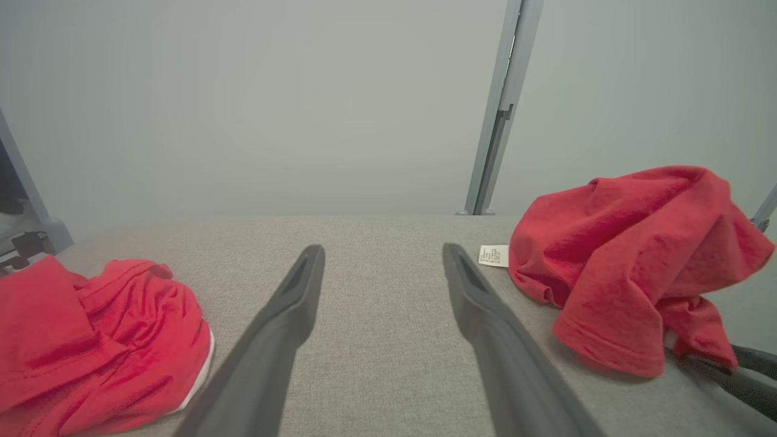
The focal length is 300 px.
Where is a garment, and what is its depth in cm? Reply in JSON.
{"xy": [624, 261], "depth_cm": 19.5}
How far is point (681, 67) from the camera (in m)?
0.66
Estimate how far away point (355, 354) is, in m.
0.22
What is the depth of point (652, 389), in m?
0.21
